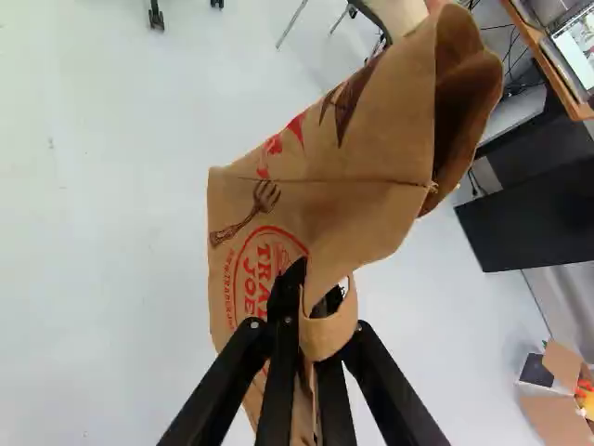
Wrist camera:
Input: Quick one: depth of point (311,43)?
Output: Approximately 1.358 m
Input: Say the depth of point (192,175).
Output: Approximately 0.881 m
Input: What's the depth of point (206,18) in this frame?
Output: Approximately 1.104 m
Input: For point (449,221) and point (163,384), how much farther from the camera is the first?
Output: Approximately 0.756 m
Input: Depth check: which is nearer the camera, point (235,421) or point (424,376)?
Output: Point (235,421)
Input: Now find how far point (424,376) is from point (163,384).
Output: Approximately 1.101 m
